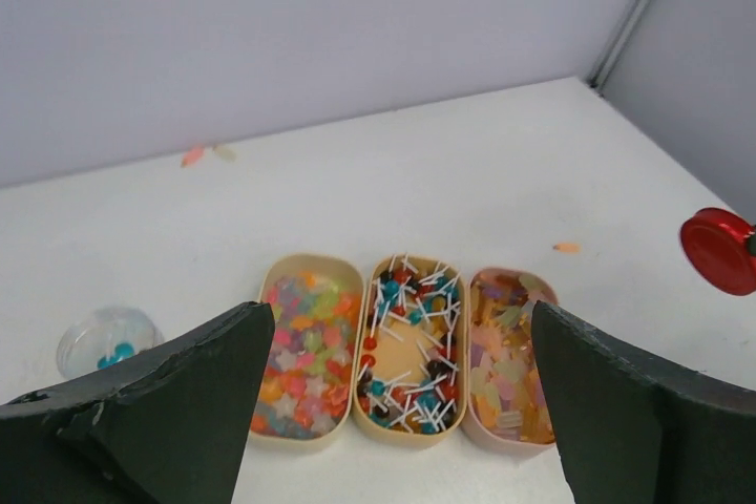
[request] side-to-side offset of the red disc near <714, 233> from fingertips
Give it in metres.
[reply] 0.205 metres right, more or less.
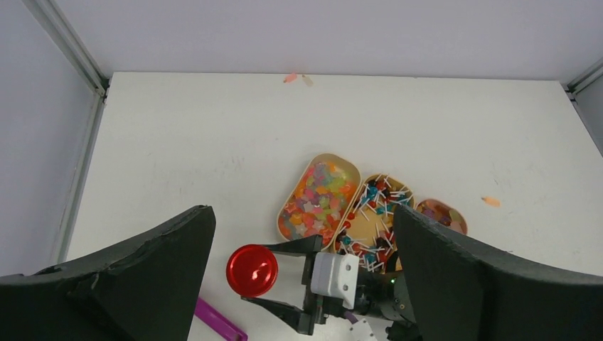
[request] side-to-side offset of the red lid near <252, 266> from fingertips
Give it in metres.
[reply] 0.064 metres left, more or less.
